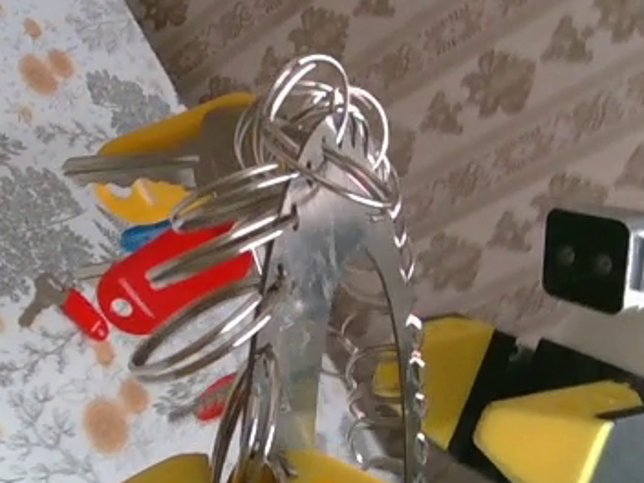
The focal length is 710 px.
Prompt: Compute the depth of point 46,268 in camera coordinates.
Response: The depth is 49.9 cm.

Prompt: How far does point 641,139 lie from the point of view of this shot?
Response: It's 71.0 cm away.

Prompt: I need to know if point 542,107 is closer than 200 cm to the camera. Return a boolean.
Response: true

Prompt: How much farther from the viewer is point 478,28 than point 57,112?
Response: by 14.0 cm

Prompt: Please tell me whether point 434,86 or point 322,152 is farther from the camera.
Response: Point 434,86 sits farther back.

